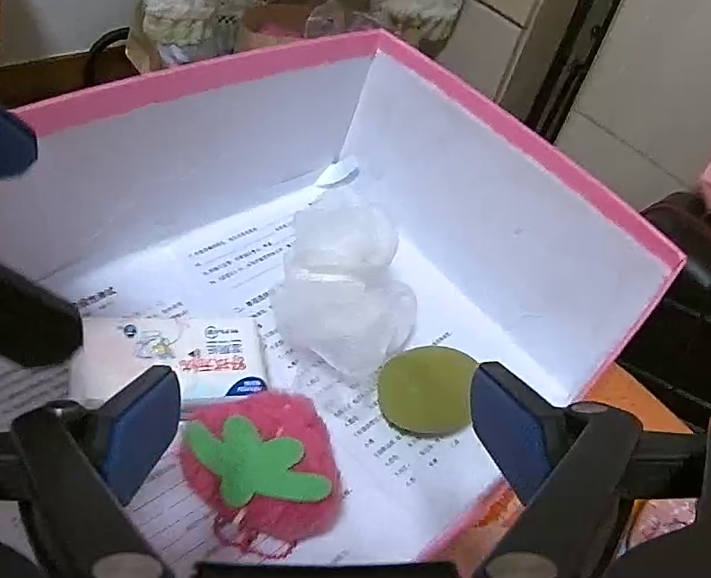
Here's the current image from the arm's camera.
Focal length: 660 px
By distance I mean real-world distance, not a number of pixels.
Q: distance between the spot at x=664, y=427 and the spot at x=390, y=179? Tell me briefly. About 223 mm apart.
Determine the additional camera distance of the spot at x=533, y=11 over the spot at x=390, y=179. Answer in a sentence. The spot at x=533, y=11 is farther by 703 mm.
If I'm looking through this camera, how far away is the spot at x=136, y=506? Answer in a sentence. It's about 247 mm away.
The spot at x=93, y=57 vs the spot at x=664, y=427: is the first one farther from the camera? yes
